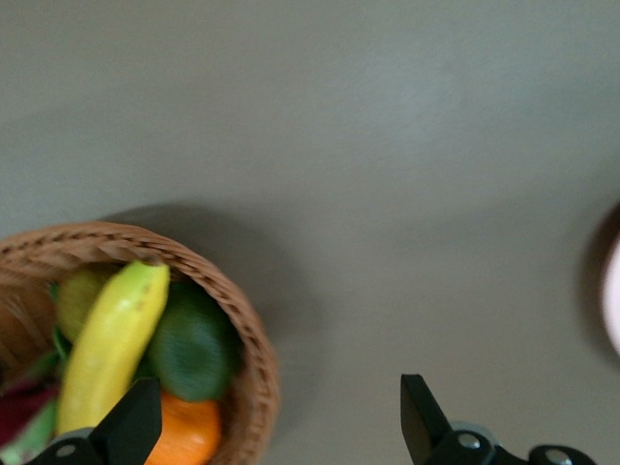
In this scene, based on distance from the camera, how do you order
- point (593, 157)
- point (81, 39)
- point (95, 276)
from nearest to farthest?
point (95, 276) < point (81, 39) < point (593, 157)

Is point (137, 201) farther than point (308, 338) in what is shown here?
No

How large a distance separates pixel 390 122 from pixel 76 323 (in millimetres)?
275

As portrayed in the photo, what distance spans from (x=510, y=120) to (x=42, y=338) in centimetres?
42.1

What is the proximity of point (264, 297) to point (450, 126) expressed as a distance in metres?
0.206

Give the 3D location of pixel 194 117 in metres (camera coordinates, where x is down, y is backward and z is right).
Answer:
(-0.091, -0.319, -0.091)

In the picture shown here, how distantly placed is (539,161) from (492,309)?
0.430 ft

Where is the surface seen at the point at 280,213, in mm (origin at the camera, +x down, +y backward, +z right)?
(-16, -334, -24)

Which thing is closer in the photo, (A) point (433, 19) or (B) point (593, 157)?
(A) point (433, 19)

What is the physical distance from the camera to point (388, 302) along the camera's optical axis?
0.350m

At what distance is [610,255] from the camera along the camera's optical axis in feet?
1.141

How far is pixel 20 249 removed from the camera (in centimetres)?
26.6

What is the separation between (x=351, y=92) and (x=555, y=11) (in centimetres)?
16.9

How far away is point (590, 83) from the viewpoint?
32.5cm

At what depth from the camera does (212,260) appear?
339 mm

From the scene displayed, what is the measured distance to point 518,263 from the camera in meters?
0.348

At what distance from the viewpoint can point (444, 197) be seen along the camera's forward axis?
33.6 cm

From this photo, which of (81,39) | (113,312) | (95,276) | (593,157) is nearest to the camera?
(113,312)

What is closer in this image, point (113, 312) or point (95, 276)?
point (113, 312)

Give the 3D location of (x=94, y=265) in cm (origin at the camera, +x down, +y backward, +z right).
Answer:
(2.4, -29.2, -15.6)

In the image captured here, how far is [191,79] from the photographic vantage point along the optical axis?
31.5 cm

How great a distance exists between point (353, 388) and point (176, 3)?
0.347 metres

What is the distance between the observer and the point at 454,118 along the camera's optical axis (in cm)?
32.6
